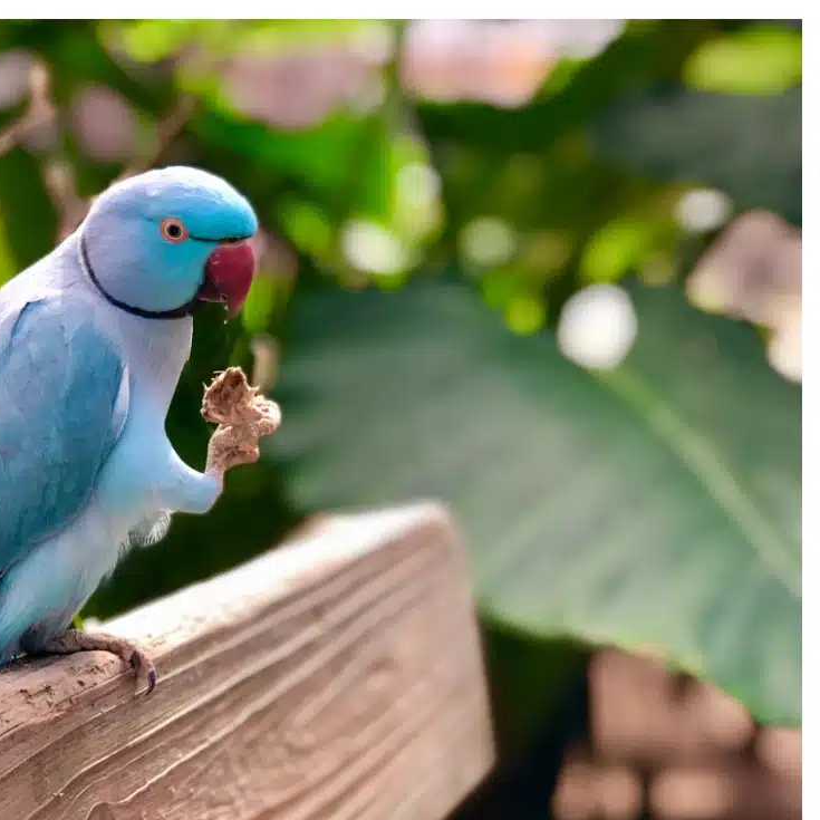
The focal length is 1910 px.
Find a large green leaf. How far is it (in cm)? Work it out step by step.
Position in the image: (574, 470)
Endpoints: (292, 341), (798, 575)
Span in the image = sqrt((798 - 292)**2 + (575 - 341)**2) = 557 px
Physical span ~ 31.4 cm
Depth = focal length * physical span / span in the image = 1910 * 31.4 / 557 = 107.7 cm
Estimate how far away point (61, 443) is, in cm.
69.1
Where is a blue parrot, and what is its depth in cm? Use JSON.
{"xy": [58, 440], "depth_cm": 69.1}
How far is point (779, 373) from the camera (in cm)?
110.0
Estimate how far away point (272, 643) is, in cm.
77.1
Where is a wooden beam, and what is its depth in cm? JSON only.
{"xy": [133, 772], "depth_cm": 66.9}
